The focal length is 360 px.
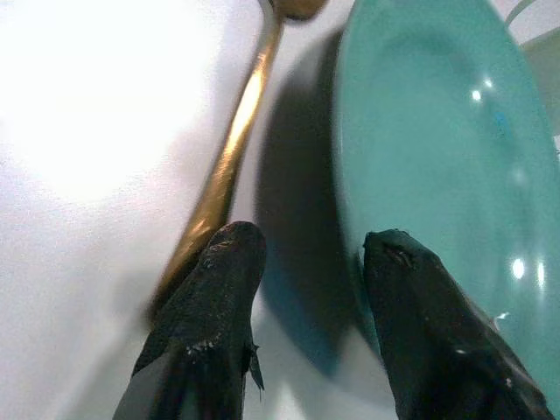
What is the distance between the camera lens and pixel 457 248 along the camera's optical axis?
7.03 inches

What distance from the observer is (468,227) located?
0.19 meters

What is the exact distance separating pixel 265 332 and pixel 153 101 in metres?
0.08

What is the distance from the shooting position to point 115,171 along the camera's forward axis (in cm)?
9.5

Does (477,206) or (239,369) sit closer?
(239,369)

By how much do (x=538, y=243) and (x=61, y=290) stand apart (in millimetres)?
241

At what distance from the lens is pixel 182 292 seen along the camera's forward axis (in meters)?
0.07

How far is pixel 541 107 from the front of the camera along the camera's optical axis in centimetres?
20.5

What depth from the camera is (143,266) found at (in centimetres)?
9.4

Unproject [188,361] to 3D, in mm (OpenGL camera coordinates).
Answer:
(-15, -25, -57)

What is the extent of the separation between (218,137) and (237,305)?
60 mm

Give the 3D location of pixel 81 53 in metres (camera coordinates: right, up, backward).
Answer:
(-0.054, 0.042, -0.094)

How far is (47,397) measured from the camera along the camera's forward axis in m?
0.08

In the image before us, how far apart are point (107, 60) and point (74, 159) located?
30 mm

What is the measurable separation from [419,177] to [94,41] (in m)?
0.14

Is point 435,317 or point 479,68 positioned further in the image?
point 479,68

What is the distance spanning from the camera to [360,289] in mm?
93

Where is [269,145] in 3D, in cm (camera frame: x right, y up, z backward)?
(-0.4, 2.2, -12.1)

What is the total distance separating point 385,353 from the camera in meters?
0.08

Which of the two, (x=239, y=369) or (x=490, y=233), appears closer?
(x=239, y=369)

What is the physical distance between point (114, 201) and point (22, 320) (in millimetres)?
33
